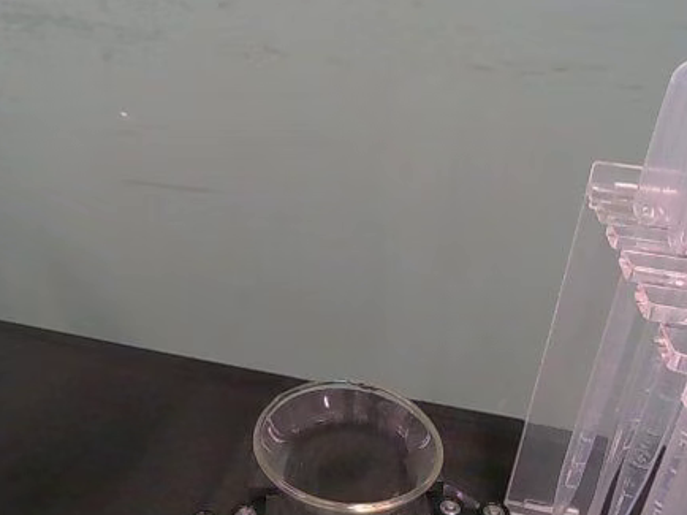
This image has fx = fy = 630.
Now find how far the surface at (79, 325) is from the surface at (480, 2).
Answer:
69.9 cm
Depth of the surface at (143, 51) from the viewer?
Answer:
70.5 cm
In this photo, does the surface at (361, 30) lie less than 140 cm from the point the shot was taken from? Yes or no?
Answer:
yes
